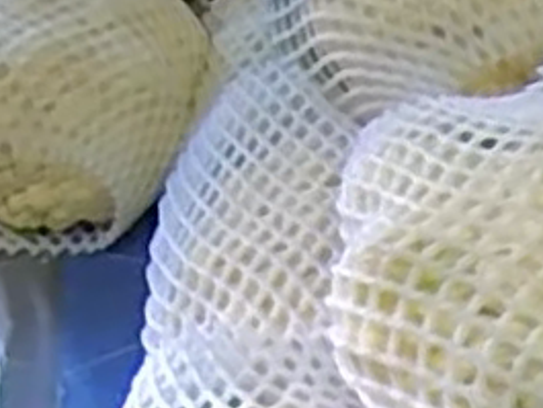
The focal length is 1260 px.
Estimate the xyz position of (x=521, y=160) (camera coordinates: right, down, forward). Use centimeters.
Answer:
(9.9, -1.7, 49.5)

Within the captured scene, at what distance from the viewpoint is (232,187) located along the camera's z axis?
680 mm

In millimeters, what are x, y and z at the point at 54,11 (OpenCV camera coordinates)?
(-135, -121, 805)

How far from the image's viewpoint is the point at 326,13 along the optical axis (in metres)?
0.69

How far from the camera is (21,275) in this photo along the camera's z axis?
31.19 inches

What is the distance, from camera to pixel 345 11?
0.68m

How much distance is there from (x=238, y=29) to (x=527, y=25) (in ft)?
0.81

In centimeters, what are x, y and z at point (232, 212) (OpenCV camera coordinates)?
(-2.0, 0.4, 66.5)

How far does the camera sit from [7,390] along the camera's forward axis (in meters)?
0.71

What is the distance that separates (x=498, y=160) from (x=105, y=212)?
1.140 ft

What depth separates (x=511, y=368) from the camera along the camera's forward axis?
43.7cm

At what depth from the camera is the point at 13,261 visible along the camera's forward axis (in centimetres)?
79.8

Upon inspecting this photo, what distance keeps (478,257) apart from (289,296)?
0.16 m

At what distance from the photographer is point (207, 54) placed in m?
0.86

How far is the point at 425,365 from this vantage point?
0.46m
